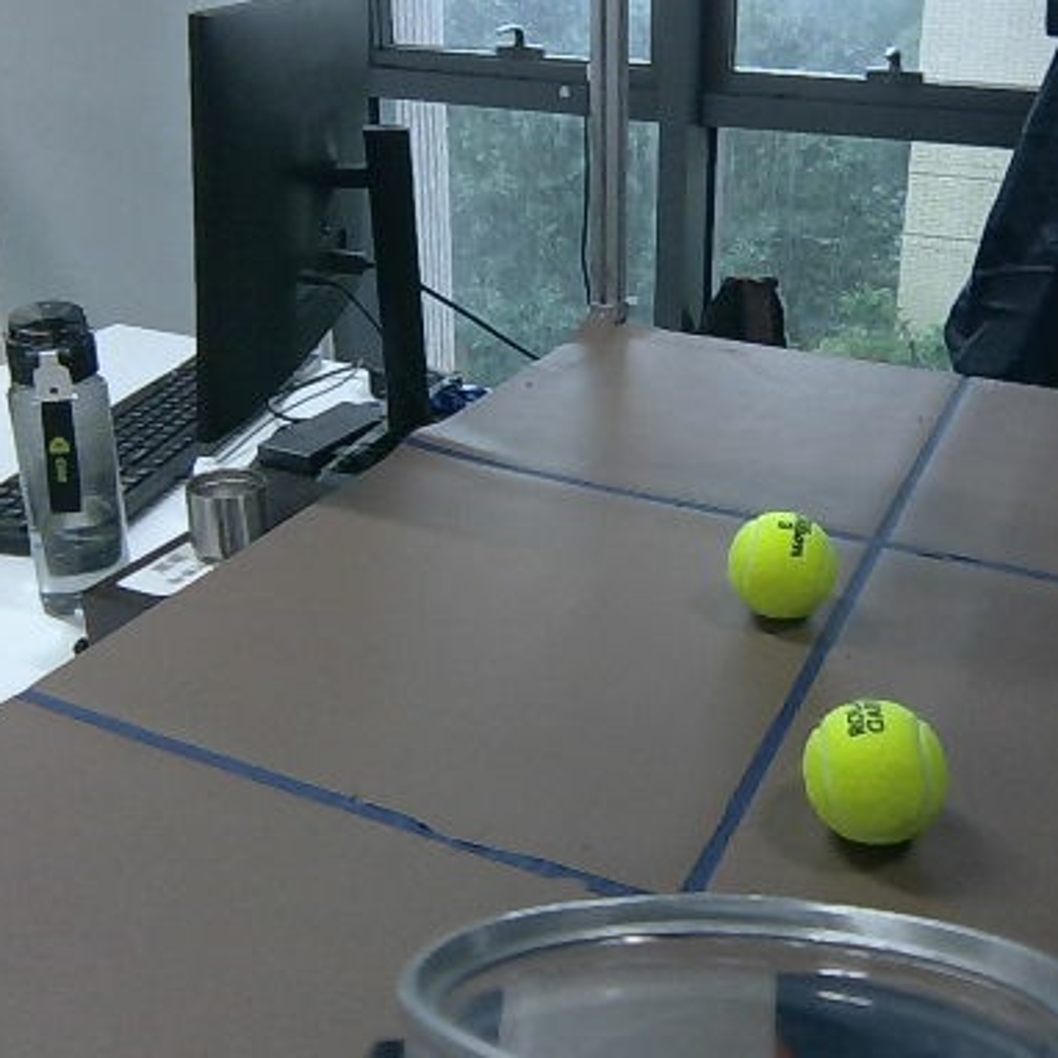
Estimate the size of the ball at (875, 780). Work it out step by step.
Physical size: about 6.6 cm
Endpoints: (875, 699), (875, 843)
Size in the image = 843 - 699 = 144 px
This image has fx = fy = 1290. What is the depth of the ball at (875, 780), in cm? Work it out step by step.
Depth = focal length * physical size / size in the image = 1290 * 6.6 / 144 = 59.1 cm
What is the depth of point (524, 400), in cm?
118.0
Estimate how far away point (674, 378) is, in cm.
125.0
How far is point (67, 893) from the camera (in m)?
0.573
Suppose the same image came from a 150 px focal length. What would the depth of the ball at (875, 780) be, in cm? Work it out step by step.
Depth = focal length * physical size / size in the image = 150 * 6.6 / 144 = 6.9 cm
